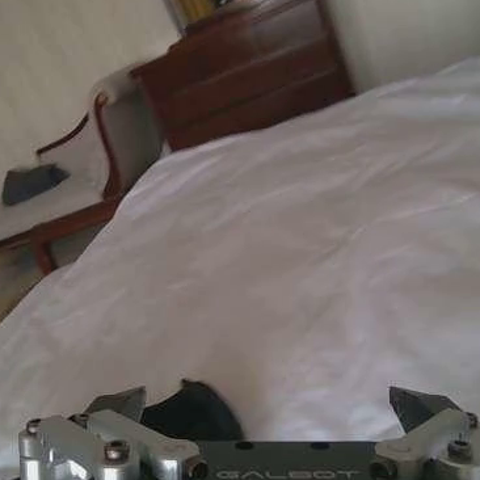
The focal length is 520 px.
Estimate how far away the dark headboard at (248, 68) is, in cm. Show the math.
Real span ≈ 111.1 cm
Edges: (150, 103), (336, 38)
Span in the image = √((336 - 150)² + (103 - 38)²) = 197 px
Depth = focal length · real span / span in the image = 520 · 111.1 / 197 = 293.3 cm
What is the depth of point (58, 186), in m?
3.556
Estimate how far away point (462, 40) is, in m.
2.934
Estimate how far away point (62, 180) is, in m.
3.682
